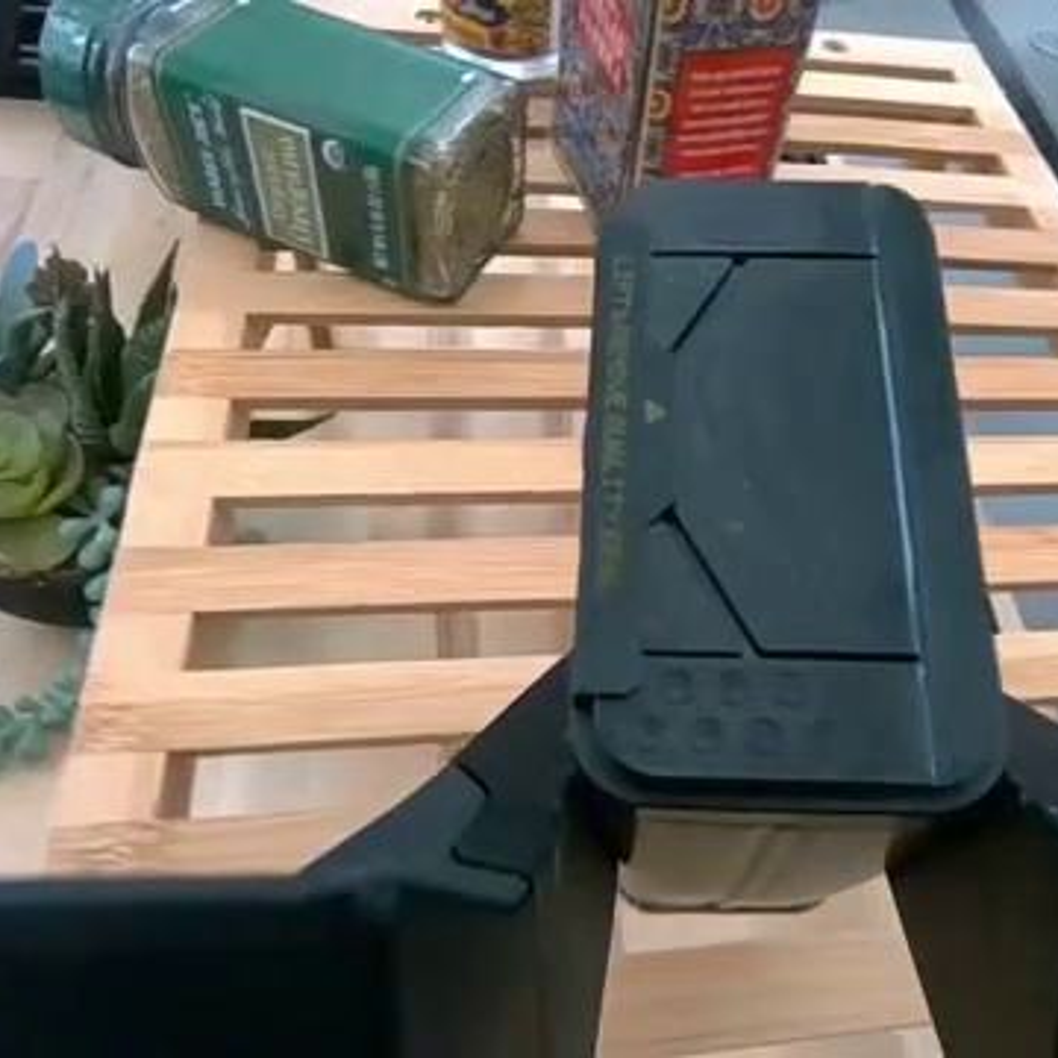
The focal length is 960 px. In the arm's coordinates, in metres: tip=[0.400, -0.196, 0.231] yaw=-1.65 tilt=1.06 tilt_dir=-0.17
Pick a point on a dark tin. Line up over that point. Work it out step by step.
Dark tin: at (783, 504)
Going straight down, the gripper lands at: (737, 685)
Offset right in the picture ≈ -0.006 m (measured in the arm's xy plane; from this camera angle, the point appears right of the landing spot)
Offset up in the picture ≈ -0.009 m (measured in the arm's xy plane; from this camera angle, the point appears above the landing spot)
Picture right, in the arm's axes = (cos(yaw), sin(yaw)) = (cos(-1.65), sin(-1.65)) = (-0.079, -0.997)
Picture up, in the arm's axes = (-sin(yaw), cos(yaw)) = (0.997, -0.079)
Move = offset right * picture right + offset up * picture up = -0.006 * (-0.079, -0.997) + (-0.009) * (0.997, -0.079) = (-0.008, 0.007) m
Target = tip + move = (0.400, -0.196) + (-0.008, 0.007) = (0.392, -0.189) m
Length of the move = sqrt((-0.008)^2 + 0.007^2) = 0.011 m
Lined up before moving (within 0.02 m)? 0.011 < 0.02, so yes
